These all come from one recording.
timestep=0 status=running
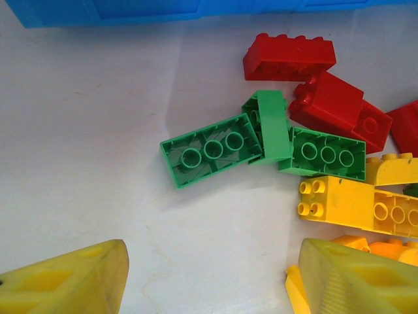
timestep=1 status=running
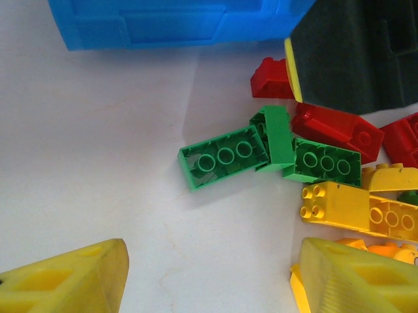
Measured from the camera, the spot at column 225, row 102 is 9in away.
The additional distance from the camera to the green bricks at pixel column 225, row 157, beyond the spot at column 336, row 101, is 3in.
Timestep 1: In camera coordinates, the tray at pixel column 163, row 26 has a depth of 7in.
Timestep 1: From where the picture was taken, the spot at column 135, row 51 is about 9in away.
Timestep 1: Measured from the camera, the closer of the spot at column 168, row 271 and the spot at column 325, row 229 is the spot at column 168, row 271.
